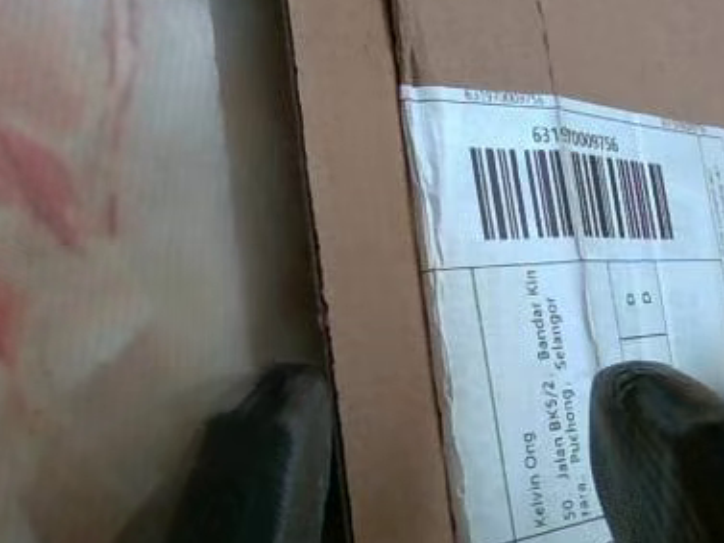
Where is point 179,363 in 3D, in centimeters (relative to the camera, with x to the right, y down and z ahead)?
(-2.2, 1.1, 9.5)

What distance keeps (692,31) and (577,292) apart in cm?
9.1

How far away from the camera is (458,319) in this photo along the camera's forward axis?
0.119 meters

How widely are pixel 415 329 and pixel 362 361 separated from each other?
0.036 feet

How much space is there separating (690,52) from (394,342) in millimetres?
119

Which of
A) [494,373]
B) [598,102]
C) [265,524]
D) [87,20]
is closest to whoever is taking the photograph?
[265,524]

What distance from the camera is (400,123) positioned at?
0.120m

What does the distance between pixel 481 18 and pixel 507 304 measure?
5.0 cm

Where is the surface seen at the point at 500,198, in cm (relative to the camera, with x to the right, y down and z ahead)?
(2.3, -1.2, 12.9)

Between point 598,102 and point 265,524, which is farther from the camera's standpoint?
point 598,102

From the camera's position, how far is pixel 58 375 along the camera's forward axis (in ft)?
0.285

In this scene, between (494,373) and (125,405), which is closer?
(125,405)

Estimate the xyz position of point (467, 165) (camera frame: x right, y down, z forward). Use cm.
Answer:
(1.7, -1.7, 12.7)

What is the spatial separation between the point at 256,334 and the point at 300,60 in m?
0.040

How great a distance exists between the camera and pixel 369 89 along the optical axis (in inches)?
4.67

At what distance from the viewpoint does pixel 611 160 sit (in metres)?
0.152

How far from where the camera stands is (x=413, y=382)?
4.42 inches

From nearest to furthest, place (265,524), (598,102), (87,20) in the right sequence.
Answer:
(265,524)
(87,20)
(598,102)

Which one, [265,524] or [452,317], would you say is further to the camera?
[452,317]

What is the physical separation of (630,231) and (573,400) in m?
0.040

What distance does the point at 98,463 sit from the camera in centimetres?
8.7

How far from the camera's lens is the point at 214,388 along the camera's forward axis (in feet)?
0.315

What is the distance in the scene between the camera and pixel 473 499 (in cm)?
11.3
